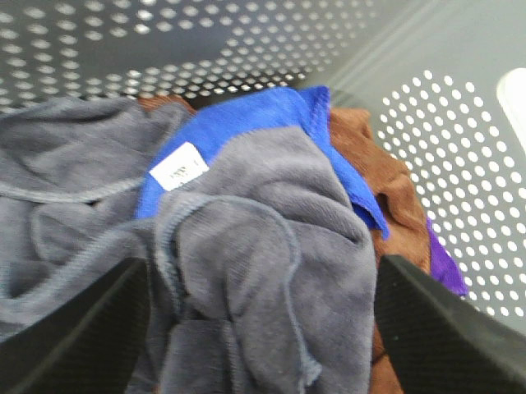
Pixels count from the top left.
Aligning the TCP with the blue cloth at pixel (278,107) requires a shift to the right.
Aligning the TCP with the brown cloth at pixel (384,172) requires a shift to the right.
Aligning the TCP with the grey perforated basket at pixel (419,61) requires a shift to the right.
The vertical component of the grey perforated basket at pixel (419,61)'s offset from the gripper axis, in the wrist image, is forty-nine millimetres up.
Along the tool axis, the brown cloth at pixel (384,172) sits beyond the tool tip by one hundred thirty-four millimetres.
